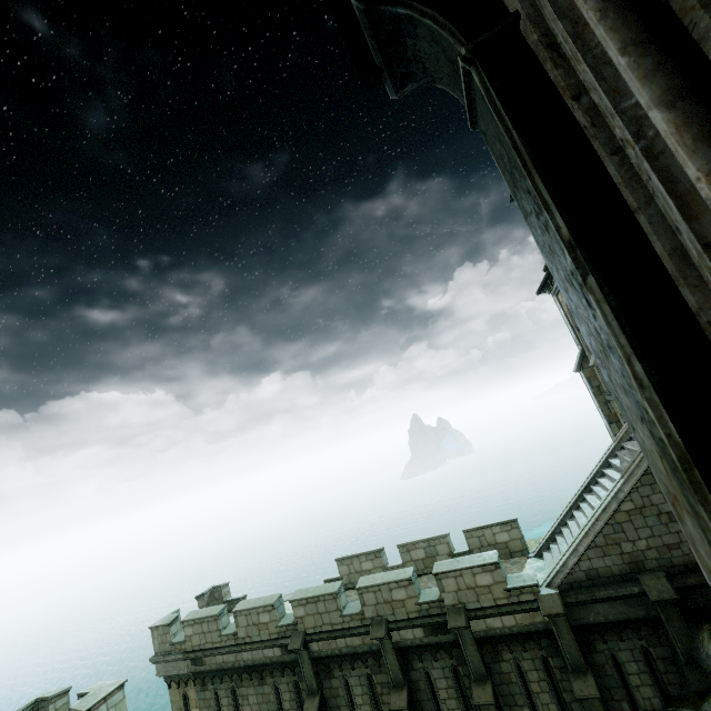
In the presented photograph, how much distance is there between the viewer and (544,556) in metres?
13.1

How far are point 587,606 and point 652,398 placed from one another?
13494 millimetres

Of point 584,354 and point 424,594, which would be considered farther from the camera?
point 584,354

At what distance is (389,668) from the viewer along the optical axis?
1226cm

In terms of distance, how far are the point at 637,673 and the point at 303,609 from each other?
419 inches

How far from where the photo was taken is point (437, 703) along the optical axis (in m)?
12.0

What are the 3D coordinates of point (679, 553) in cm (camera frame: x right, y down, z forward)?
(900, 551, 988)

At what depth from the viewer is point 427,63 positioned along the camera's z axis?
1295 millimetres

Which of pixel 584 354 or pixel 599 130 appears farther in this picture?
pixel 584 354

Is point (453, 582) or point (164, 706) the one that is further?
point (164, 706)

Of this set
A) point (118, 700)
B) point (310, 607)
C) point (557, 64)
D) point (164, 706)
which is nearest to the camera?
point (557, 64)

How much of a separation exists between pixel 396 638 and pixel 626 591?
7350 mm

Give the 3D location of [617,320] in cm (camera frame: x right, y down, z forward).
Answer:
(60, -8, 81)

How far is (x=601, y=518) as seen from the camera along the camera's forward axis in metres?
10.7

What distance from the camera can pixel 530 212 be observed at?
1.06 meters

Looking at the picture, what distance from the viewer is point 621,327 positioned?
81cm

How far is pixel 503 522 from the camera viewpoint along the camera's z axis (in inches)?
569

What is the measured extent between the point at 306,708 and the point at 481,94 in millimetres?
18165

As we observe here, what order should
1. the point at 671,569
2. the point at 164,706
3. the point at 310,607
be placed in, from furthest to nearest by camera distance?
the point at 164,706
the point at 310,607
the point at 671,569

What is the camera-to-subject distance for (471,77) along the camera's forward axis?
3.47 ft

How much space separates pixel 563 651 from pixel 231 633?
1245 centimetres

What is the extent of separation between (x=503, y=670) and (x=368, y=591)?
15.5ft

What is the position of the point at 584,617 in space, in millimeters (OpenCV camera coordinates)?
(6700, 7641, 10383)
